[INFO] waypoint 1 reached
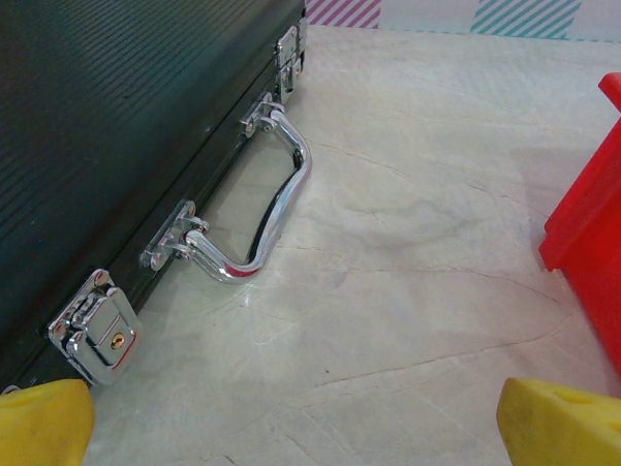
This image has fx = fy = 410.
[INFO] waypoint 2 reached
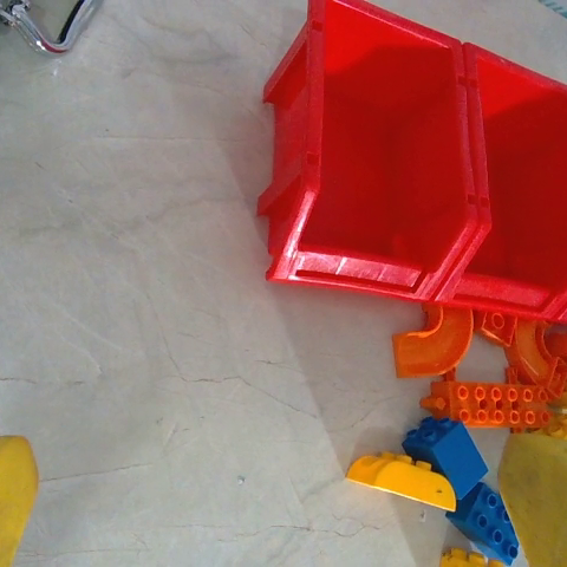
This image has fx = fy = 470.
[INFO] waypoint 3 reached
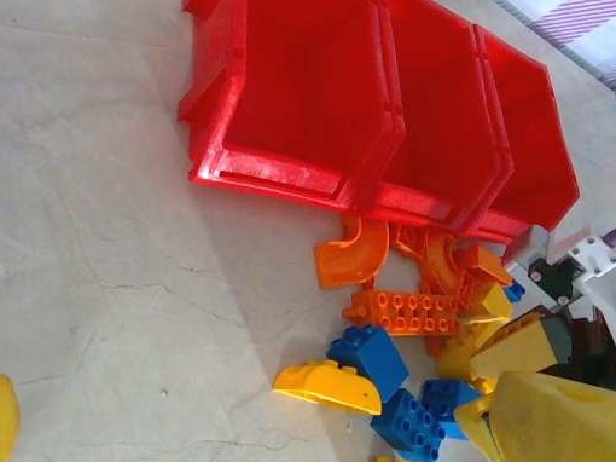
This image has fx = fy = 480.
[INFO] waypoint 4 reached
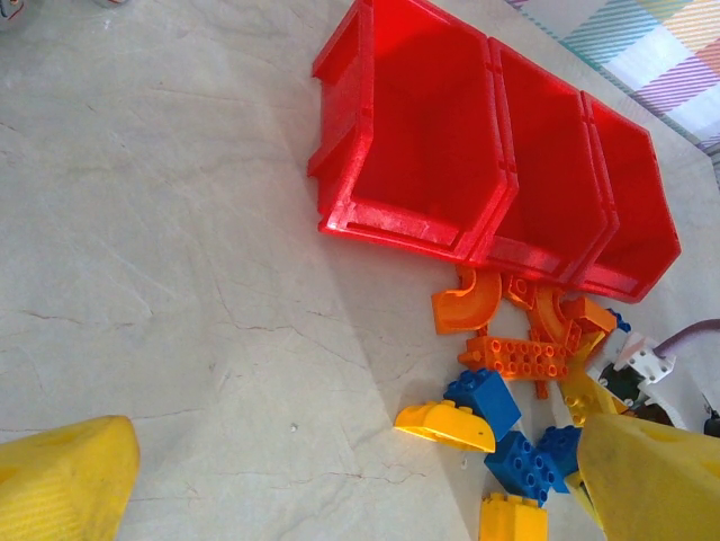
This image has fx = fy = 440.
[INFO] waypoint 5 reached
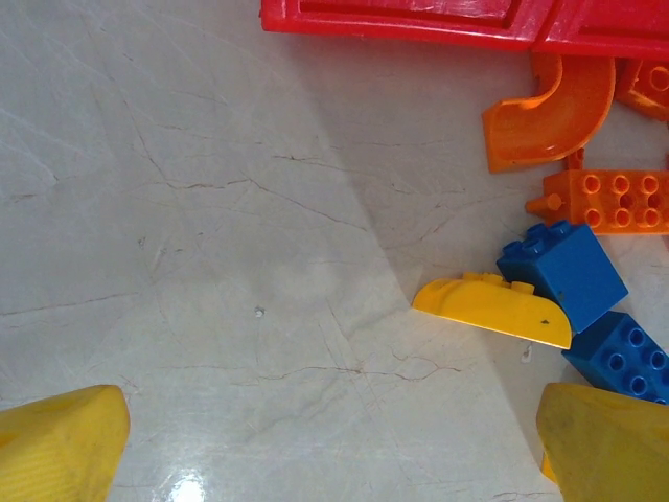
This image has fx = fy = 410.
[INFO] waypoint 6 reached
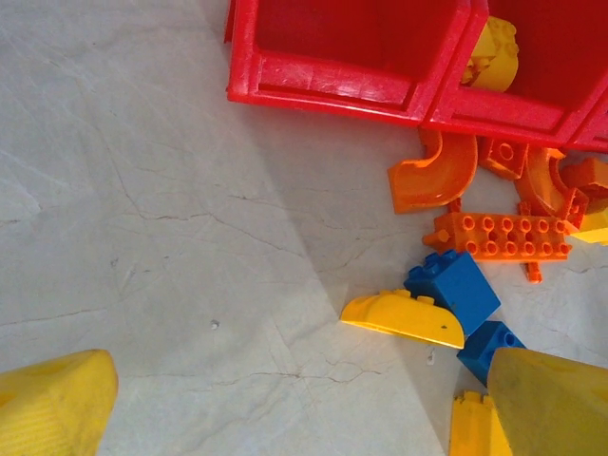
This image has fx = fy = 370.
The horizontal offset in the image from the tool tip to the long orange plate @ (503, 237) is 13.7 cm to the right.
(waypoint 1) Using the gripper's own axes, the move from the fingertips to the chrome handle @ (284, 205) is 0.3 cm to the left, 0.1 cm up and 13.1 cm forward.
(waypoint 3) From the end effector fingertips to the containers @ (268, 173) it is 21.4 cm.
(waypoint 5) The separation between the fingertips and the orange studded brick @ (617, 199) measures 18.5 cm.
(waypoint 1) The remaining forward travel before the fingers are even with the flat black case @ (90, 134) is 8.8 cm.
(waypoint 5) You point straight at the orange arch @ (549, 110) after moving 10.8 cm to the right and 4.7 cm up.
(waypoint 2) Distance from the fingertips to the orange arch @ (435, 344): 27.4 cm.
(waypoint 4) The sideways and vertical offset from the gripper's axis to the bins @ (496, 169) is 10.0 cm to the right and 0.2 cm up.
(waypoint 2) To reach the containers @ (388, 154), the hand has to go right.
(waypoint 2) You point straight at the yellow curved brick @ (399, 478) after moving 8.3 cm to the right and 15.7 cm down.
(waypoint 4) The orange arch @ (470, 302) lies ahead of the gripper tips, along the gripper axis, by 23.5 cm.
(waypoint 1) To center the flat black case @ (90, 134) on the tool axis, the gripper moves 7.6 cm to the left and 4.4 cm up.
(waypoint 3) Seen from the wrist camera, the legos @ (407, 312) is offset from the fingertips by 11.9 cm to the right.
